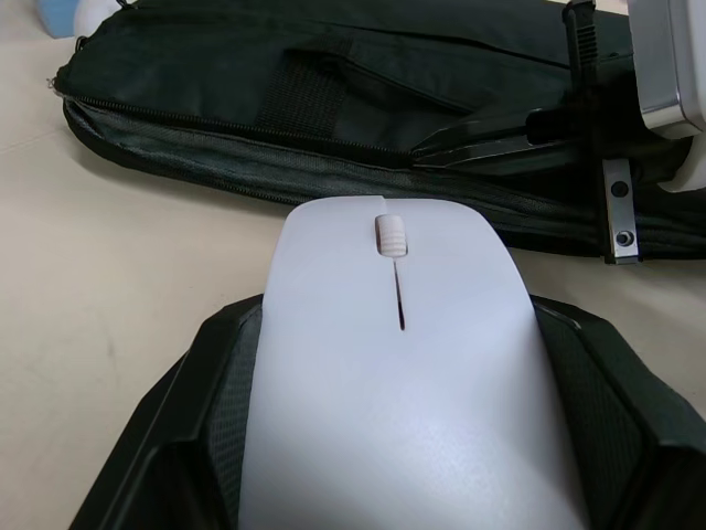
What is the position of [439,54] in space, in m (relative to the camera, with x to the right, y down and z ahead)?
(0.047, -0.112, 0.234)

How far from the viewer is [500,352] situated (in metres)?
0.076

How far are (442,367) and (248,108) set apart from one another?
17.1cm

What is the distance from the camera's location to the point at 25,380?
0.512 ft

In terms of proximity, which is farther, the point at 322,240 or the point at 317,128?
the point at 317,128

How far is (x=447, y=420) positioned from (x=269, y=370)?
0.030 m

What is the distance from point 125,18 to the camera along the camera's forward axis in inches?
9.24

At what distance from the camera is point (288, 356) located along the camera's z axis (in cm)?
7.5

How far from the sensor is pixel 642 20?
118mm

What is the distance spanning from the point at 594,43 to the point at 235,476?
19.8 cm

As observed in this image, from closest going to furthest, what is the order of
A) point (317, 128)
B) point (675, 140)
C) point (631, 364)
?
point (631, 364) → point (675, 140) → point (317, 128)

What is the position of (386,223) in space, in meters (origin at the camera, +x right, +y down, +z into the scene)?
(0.007, -0.009, 0.096)

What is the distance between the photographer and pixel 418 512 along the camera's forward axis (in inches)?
2.41

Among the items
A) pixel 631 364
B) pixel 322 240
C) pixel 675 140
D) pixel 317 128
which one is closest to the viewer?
pixel 631 364

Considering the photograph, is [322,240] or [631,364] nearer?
[631,364]

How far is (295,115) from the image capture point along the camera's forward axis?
0.204 m

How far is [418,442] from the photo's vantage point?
0.066m

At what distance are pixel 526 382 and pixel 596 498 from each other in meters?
0.019

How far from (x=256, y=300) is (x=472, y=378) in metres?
0.044

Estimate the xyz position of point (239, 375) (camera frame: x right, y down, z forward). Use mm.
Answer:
(-18, 18, 69)

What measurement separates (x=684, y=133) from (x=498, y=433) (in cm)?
12.0

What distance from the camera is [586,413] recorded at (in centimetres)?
6.5

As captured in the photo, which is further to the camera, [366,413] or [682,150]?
[682,150]
